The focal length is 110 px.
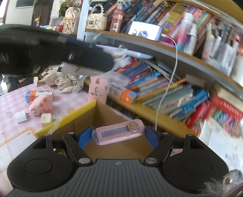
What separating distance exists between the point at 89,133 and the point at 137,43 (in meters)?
0.48

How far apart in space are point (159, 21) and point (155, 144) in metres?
0.46

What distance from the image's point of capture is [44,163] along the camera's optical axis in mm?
45

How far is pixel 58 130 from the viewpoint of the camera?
0.842 ft

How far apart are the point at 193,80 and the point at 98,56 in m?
0.48

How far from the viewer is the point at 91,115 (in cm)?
36.6

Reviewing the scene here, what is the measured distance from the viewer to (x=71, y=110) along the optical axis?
0.46 m

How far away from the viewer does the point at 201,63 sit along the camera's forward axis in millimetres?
272

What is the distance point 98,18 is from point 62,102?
0.43 m

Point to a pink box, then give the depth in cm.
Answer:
[98, 89], 45.1 cm

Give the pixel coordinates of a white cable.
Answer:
(168, 85)

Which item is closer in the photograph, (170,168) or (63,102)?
(170,168)

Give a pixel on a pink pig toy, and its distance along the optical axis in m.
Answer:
[41, 106], 0.369 m

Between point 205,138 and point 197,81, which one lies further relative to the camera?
point 197,81

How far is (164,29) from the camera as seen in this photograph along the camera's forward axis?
1.155 ft

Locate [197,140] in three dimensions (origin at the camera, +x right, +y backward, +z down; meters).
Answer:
(0.063, -0.070, 0.032)

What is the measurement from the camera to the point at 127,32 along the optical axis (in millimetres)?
421

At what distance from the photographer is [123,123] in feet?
0.48

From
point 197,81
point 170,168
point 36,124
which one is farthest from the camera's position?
point 197,81

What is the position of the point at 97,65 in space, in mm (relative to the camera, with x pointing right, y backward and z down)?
(-16, -86, -28)

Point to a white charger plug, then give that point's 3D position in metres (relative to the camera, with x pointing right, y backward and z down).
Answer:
[21, 117], at (-0.375, -0.320, 0.062)

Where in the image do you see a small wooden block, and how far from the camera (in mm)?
(46, 119), 347 mm

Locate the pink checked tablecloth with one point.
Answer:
(14, 97)
